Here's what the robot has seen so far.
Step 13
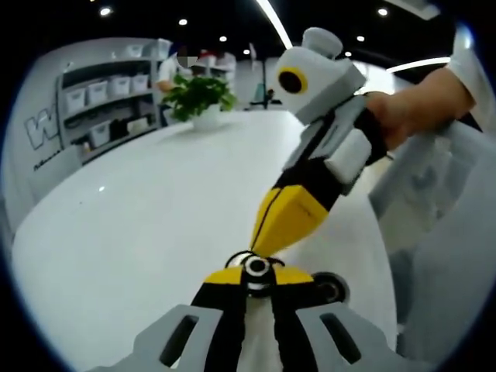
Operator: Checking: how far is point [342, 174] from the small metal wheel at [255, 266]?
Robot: About 9.8 centimeters apart.
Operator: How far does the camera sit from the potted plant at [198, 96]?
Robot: 60.6 centimeters or so.
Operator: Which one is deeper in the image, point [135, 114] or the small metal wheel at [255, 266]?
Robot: Point [135, 114], it's more distant.
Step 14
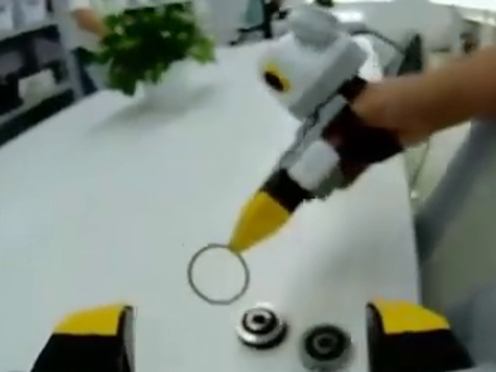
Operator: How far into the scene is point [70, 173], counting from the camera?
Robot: Looks like 59.4 centimeters.
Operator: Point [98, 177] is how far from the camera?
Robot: Estimated at 56.5 centimeters.
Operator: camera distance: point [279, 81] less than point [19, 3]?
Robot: yes
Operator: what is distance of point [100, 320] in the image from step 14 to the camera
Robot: Looks like 9.2 centimeters.
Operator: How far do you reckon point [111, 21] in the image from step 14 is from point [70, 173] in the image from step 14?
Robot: Looks like 44.9 centimeters.
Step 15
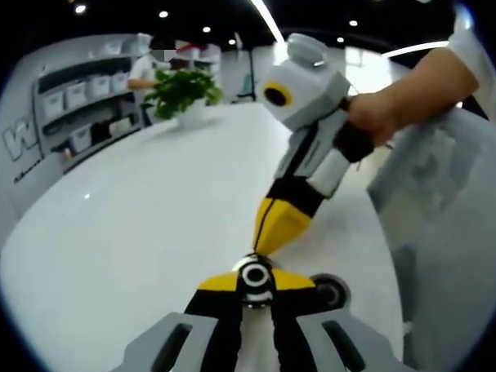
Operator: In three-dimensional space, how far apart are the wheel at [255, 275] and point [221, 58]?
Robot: My estimate is 555.7 centimeters.
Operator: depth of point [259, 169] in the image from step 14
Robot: 50.5 centimeters or so.
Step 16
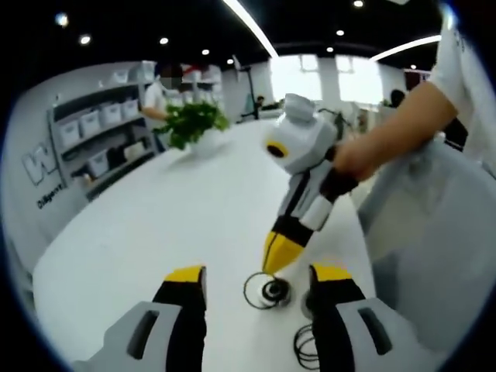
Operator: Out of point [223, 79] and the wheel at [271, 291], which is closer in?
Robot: It looks like the wheel at [271, 291] is nearer.
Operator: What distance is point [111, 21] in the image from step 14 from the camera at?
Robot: It's about 73.3 centimeters away.
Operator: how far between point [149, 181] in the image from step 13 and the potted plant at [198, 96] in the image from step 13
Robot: I get 49.2 centimeters.
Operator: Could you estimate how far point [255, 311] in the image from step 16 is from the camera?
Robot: The depth is 16.7 centimeters.
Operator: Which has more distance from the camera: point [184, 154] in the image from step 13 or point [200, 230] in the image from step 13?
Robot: point [184, 154] in the image from step 13
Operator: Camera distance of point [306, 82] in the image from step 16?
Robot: Roughly 389.3 centimeters from the viewpoint.
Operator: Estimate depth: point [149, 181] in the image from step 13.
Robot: Close to 30.6 centimeters.
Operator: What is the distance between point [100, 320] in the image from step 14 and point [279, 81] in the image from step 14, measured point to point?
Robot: Looks like 20.7 centimeters.
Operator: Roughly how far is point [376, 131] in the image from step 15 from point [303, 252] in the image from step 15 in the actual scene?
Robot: The distance is about 14.2 centimeters.
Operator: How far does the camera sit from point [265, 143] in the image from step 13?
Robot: It's 48.9 centimeters away.
